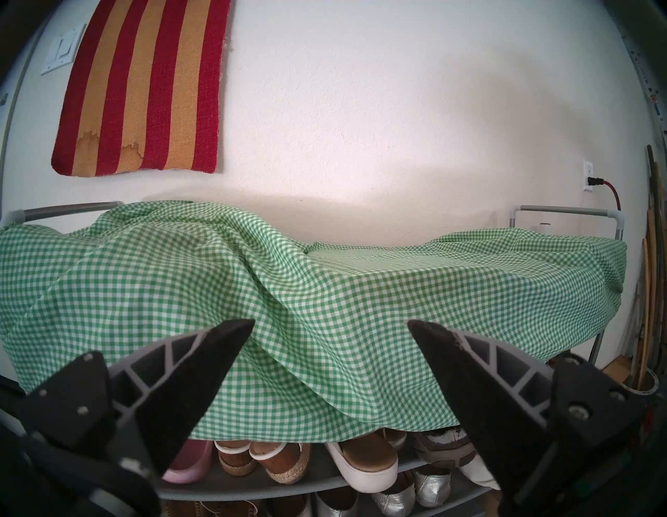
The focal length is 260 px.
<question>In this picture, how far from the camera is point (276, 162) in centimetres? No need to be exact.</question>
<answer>roughly 49 centimeters</answer>
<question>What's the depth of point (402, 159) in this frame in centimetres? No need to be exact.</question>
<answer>roughly 55 centimeters</answer>
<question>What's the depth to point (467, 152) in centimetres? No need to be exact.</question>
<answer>roughly 58 centimeters</answer>
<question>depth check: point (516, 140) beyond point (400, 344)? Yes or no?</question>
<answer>yes</answer>
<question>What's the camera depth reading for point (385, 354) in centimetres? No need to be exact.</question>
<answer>roughly 20 centimeters</answer>
